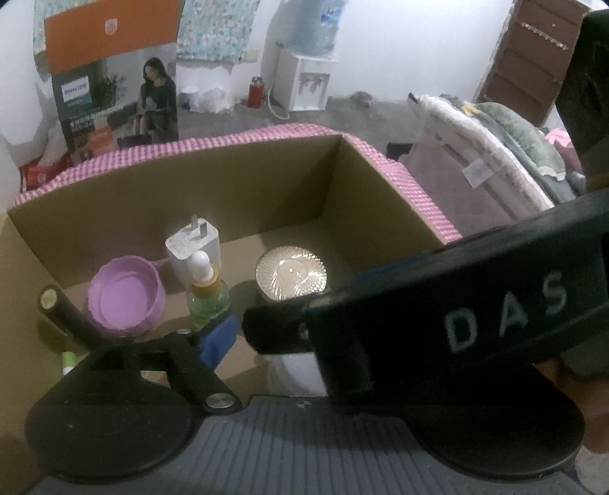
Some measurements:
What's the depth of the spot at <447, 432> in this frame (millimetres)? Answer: Maybe 46 mm.
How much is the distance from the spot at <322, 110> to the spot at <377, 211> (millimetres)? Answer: About 1552 mm, straight-line.
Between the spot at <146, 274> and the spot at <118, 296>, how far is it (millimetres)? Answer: Close to 34 mm.
